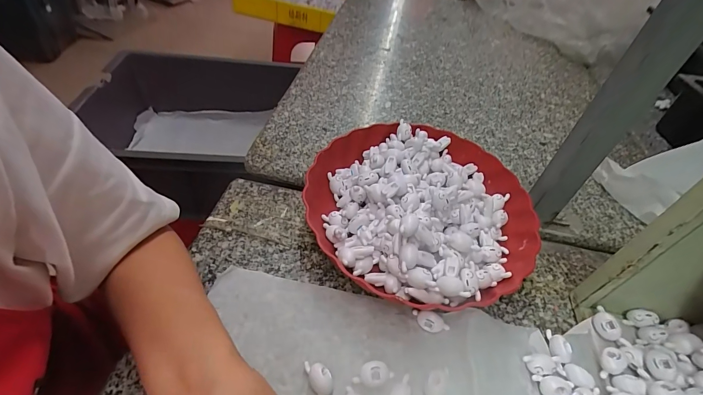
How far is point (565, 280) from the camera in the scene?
0.379m

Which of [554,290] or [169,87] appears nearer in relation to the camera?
[554,290]

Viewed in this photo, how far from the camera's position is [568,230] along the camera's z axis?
1.390ft

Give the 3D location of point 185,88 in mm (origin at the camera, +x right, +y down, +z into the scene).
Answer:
(-427, -281, 879)

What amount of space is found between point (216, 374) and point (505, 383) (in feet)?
0.758

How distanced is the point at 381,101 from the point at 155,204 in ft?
1.324

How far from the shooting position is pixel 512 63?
742mm

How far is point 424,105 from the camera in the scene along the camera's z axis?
1.919 feet

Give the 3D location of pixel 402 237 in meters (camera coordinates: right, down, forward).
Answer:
(0.048, 0.038, 0.319)

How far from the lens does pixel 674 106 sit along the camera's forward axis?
0.585m

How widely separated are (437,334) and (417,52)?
62.1 cm

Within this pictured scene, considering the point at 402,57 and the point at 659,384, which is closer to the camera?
the point at 659,384

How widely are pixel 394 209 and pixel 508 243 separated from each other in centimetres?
13.9

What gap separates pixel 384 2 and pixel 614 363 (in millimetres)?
987

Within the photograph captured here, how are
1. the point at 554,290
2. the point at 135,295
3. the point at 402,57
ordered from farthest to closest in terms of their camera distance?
the point at 402,57 → the point at 554,290 → the point at 135,295

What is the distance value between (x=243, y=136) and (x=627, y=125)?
2.765ft

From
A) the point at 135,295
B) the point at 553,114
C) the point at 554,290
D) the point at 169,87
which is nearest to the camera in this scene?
the point at 135,295

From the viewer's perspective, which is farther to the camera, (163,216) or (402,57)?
(402,57)

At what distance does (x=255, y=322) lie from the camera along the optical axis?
12.04 inches

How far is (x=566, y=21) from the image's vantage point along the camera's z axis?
835 millimetres

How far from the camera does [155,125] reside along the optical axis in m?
0.937

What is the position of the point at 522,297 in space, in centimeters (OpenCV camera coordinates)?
(17.9, 10.5, 35.6)

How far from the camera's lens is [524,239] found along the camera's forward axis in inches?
14.36
